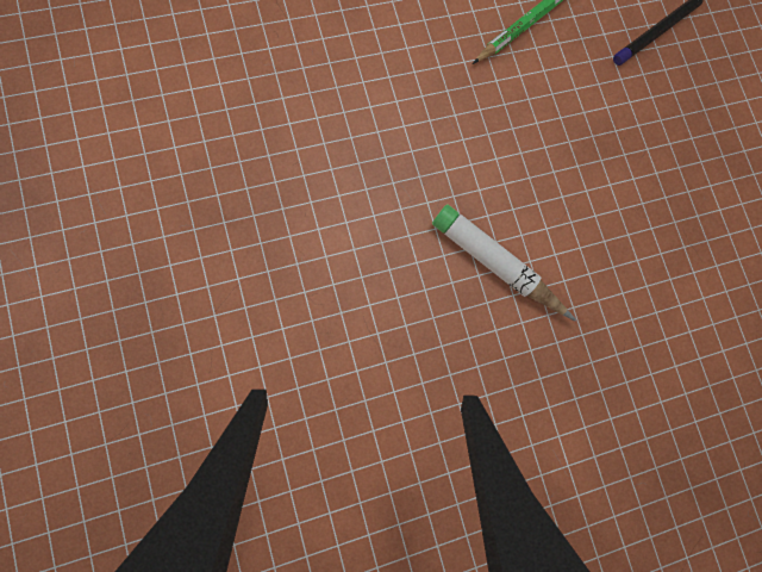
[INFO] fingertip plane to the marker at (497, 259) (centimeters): 11
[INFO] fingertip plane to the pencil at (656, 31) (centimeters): 22
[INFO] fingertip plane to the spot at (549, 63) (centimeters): 20
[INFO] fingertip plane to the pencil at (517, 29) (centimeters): 21
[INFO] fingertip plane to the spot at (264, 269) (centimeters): 10
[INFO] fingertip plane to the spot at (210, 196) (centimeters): 13
